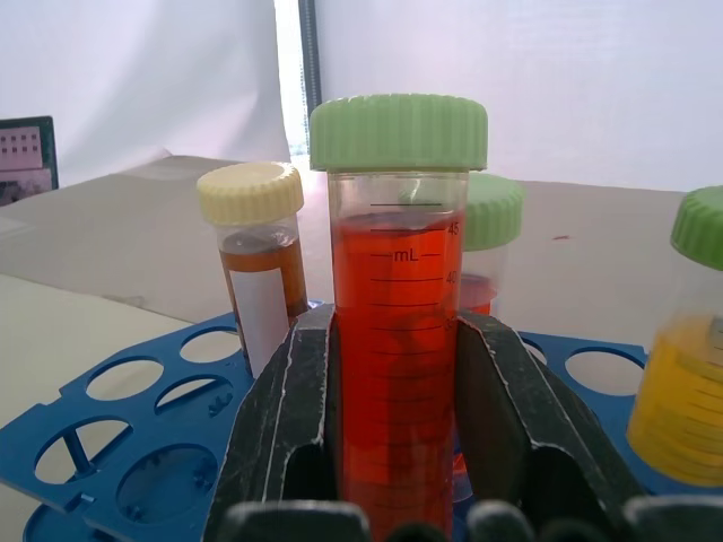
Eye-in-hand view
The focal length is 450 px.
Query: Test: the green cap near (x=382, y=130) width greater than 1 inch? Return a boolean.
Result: False
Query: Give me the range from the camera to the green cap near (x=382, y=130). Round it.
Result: 3 inches.
